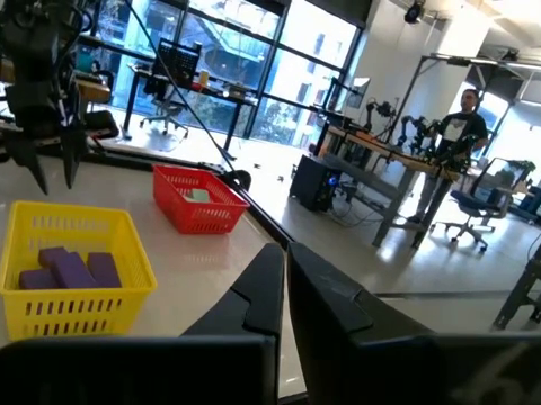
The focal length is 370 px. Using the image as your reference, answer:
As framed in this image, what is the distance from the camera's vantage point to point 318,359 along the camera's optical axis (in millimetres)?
78

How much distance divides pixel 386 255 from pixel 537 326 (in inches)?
45.38

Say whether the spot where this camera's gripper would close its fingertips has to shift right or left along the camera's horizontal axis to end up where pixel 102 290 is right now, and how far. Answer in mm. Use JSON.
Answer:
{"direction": "left", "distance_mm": 137}

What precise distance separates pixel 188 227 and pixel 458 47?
5170 mm

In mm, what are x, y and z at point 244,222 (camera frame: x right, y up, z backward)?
(-47, -34, -643)

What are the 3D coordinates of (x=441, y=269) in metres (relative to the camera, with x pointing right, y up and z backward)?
(1.520, -0.598, -3.325)

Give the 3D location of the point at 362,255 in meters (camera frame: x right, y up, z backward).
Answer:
(0.744, -0.435, -3.022)

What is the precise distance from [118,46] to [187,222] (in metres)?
4.156

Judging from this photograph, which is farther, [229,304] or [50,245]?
[50,245]

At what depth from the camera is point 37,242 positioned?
0.364 meters

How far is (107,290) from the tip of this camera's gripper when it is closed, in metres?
0.223

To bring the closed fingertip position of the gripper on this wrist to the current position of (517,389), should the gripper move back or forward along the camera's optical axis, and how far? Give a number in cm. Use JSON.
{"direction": "back", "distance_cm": 7.2}

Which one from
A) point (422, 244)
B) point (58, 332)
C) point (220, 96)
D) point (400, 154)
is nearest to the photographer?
point (58, 332)

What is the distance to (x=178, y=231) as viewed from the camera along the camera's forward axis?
1.738 ft

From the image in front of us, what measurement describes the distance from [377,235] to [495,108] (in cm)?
281.6

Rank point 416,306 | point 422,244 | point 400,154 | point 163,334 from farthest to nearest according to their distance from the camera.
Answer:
point 422,244
point 400,154
point 416,306
point 163,334

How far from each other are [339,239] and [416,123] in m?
1.369

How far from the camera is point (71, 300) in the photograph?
10.77 inches

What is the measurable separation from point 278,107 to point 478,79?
2.284 m

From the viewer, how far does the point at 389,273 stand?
112.20 inches

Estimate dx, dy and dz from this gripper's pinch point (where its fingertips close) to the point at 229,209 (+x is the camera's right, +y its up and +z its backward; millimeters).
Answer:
(-68, 7, -434)

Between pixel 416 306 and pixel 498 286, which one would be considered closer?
pixel 416 306

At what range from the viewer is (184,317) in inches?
14.42

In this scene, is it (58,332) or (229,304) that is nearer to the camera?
(229,304)

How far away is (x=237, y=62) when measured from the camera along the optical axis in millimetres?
4501

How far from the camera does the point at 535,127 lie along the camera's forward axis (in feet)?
15.190

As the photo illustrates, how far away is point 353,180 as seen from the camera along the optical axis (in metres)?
4.191
